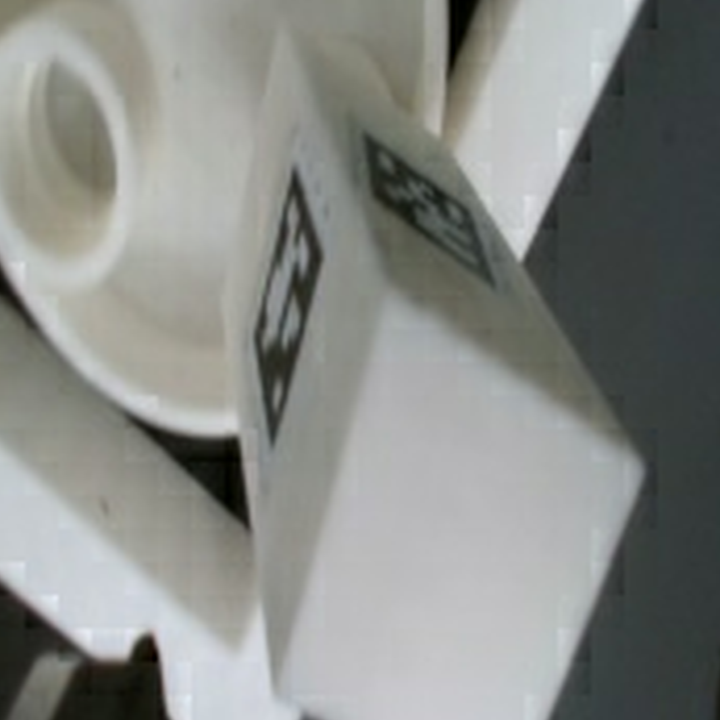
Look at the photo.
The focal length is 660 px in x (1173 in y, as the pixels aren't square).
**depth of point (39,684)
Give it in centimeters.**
~7.6 centimeters

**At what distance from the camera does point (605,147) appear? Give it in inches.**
~6.6 inches

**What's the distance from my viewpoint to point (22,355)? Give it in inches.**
~7.0 inches

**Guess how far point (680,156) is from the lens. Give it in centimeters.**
~16.7 centimeters

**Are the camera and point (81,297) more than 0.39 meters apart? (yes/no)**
no

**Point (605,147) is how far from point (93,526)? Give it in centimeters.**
~13.9 centimeters

